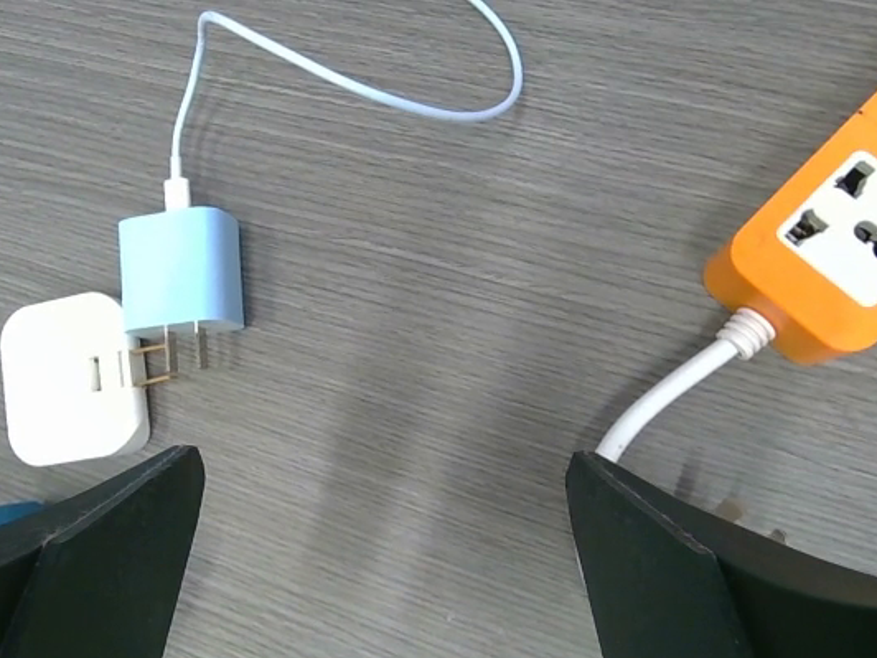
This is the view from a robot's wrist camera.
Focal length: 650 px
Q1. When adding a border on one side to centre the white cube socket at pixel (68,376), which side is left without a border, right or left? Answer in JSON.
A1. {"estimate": "right"}

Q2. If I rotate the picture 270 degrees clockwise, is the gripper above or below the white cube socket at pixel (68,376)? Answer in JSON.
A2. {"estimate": "above"}

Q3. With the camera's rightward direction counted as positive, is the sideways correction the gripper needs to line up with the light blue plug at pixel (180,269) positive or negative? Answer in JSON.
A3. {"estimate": "negative"}

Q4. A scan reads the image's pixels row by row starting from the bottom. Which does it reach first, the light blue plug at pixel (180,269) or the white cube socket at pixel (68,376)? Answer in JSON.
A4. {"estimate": "the white cube socket"}

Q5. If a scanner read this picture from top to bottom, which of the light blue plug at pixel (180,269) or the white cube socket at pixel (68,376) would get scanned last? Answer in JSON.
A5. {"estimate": "the white cube socket"}

